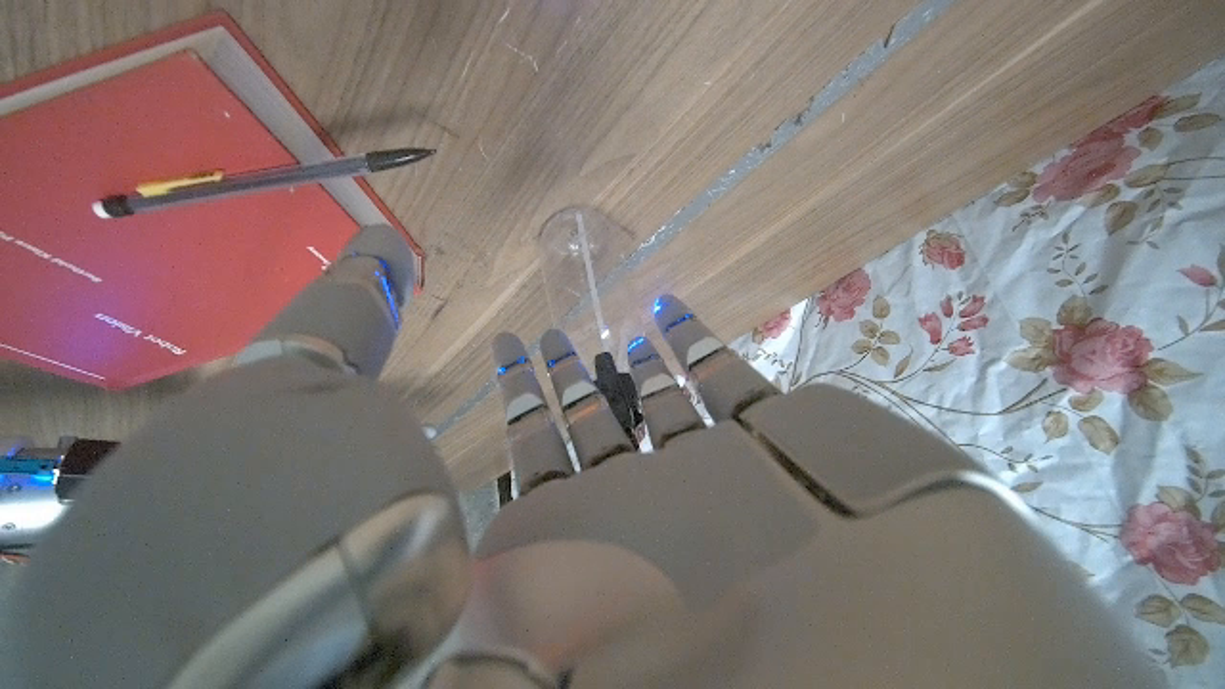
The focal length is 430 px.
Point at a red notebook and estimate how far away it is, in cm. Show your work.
Position in the image: (142, 293)
Edges: (120, 46), (222, 354)
Size in pixels = sqrt((222 - 120)^2 + (354 - 46)^2) = 324 px
Physical size ≈ 17.5 cm
Distance = focal length * physical size / size in pixels = 430 * 17.5 / 324 = 23.2 cm
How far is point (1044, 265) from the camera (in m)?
0.37
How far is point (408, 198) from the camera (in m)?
0.28
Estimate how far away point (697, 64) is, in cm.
24.3
